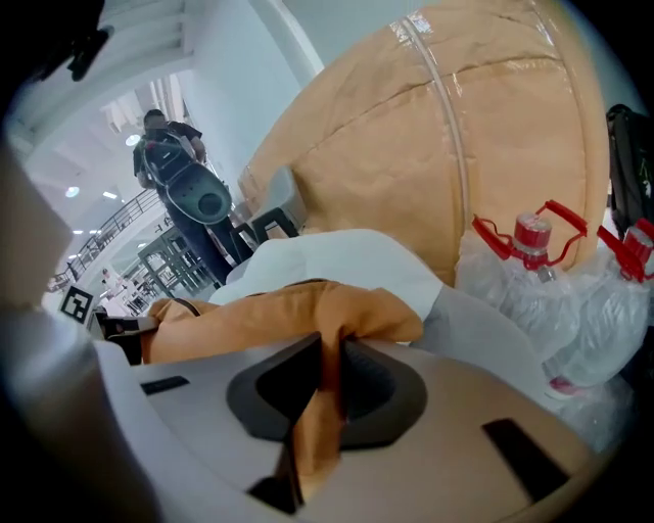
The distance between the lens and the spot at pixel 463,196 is 31.2 cm.
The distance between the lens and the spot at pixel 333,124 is 42.5 cm.
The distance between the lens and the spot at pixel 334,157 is 51.3 cm.
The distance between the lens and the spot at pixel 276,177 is 70.6 cm.
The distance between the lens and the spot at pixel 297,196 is 58.0 cm.
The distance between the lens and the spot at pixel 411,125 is 29.6 cm.
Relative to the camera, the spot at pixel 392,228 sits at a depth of 53.3 cm.
